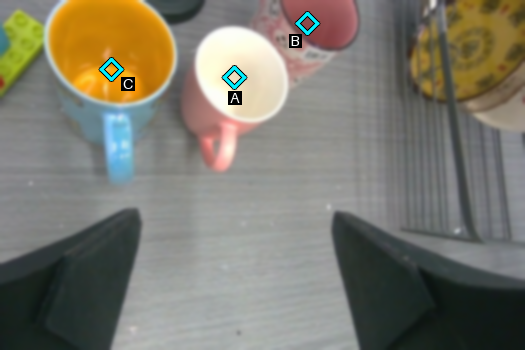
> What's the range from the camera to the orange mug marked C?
~31.7 cm
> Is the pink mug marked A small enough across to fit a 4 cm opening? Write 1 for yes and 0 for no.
0
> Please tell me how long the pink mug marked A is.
~10.7 cm
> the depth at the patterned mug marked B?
~32.7 cm
